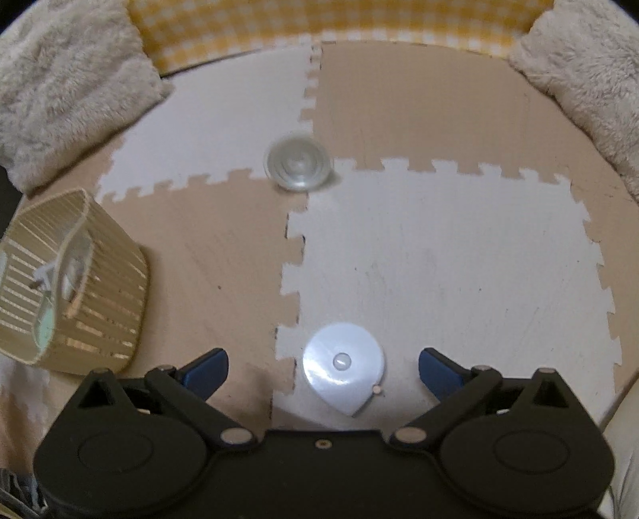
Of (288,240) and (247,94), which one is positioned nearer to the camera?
(288,240)

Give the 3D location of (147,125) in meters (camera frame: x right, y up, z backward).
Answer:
(-0.262, 0.224, -0.339)

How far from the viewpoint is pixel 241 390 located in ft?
0.63

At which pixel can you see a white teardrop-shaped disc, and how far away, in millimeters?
(343, 369), 176 millimeters

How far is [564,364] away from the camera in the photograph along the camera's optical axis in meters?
0.17

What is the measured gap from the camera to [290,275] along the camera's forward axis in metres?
0.22

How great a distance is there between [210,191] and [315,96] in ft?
0.56

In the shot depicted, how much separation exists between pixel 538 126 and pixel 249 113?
0.35 m

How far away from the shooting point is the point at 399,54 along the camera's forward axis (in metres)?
0.34

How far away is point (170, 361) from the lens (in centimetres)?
20.6

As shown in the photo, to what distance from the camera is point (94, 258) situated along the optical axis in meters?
0.16

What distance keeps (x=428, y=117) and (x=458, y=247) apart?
0.529 ft

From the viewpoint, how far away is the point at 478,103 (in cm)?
28.0

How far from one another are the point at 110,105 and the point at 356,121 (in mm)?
358

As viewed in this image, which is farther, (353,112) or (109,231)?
(353,112)

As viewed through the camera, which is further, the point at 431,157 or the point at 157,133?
the point at 157,133

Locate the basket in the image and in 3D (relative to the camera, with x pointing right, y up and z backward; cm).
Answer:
[79, 280], at (-15.8, -0.2, -14.3)

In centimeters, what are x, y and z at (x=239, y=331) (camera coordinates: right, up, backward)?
(-6.3, -4.0, -20.9)

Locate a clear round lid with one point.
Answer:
[299, 168]

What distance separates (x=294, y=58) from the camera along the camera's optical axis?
0.35 m
